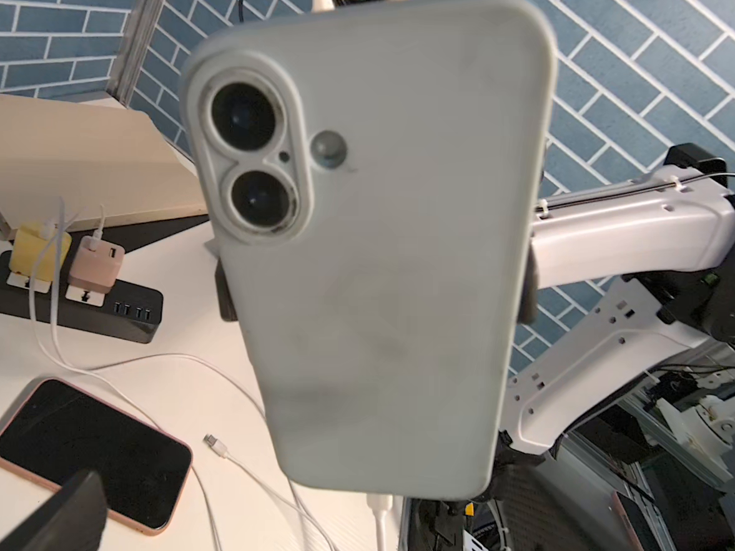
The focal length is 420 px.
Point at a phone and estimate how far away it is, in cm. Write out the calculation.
Position in the image: (374, 251)
Edge pixels: (224, 273), (529, 237)
Size in pixels = √((529 − 224)² + (273 − 237)²) = 307 px
True size ≈ 7.6 cm
Distance from the camera = focal length × true size ÷ size in pixels = 420 × 7.6 ÷ 307 = 10.4 cm
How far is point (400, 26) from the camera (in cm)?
7.8
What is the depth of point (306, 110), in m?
0.088
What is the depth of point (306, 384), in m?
0.132
